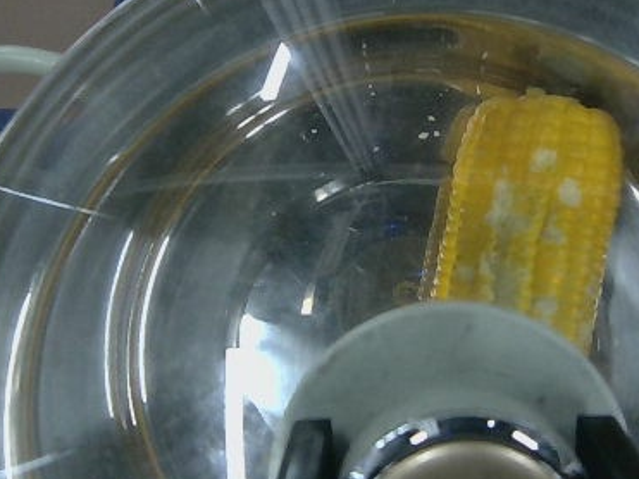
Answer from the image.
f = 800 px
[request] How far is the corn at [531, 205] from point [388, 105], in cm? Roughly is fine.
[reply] 6 cm
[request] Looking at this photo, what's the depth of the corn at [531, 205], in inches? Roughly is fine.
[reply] 9 in
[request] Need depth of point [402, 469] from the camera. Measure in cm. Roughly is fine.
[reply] 13 cm
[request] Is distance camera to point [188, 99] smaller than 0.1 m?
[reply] No
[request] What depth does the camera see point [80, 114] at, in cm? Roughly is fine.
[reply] 20 cm
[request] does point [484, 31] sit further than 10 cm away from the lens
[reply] Yes
